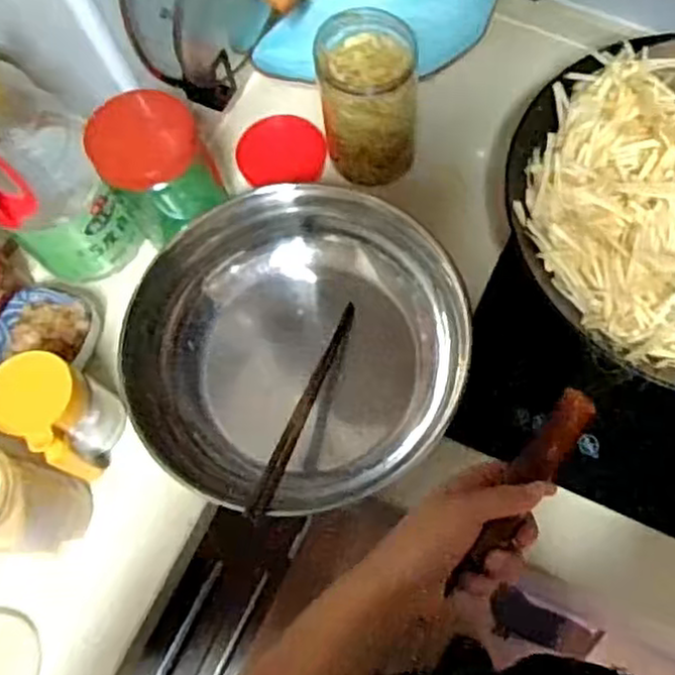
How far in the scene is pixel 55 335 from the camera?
2.394 feet

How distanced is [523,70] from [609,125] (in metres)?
0.277

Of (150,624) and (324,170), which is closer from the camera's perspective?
(150,624)

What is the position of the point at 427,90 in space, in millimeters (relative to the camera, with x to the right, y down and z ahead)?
(118, -319, 896)

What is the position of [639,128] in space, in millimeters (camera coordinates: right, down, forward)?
(283, -196, 632)

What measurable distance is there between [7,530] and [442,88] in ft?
2.206

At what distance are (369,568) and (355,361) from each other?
0.306 metres

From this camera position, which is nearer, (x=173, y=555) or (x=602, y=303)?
(x=602, y=303)

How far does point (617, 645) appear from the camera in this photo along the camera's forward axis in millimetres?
1294

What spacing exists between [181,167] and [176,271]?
10.8 centimetres

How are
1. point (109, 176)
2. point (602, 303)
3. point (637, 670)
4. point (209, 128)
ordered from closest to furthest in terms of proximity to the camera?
point (602, 303)
point (109, 176)
point (209, 128)
point (637, 670)

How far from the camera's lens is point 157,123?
70.2 cm

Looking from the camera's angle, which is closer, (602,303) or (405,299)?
(602,303)

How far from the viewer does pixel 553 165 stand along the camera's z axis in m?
0.622

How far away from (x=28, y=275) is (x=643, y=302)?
1.989ft

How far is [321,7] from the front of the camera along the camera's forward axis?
0.804 meters

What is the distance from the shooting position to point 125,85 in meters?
0.670

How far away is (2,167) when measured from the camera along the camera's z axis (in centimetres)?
62.6

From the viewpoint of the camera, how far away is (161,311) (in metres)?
0.694

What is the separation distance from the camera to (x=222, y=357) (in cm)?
103.3

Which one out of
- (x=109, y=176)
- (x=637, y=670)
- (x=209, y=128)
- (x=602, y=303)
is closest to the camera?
(x=602, y=303)

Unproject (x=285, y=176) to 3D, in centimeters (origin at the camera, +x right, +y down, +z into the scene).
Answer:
(-5.4, -18.3, 80.5)

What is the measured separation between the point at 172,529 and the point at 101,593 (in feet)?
0.257
